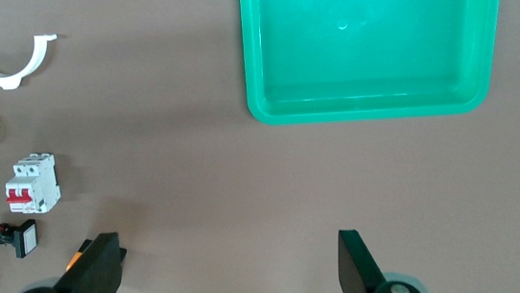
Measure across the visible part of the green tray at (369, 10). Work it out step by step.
Actual size ≈ 33.4 cm
Edges: (241, 24), (497, 7)
Apparent size = sqrt((497 - 241)^2 + (24 - 7)^2) = 257 px
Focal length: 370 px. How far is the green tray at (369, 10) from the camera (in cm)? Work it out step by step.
Distance from the camera = focal length * actual size / apparent size = 370 * 33.4 / 257 = 48.1 cm
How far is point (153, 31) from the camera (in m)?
0.511
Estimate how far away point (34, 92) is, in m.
0.534
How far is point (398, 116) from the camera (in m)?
0.519
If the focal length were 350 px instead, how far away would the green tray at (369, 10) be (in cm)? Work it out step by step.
Distance from the camera = focal length * actual size / apparent size = 350 * 33.4 / 257 = 45.5 cm
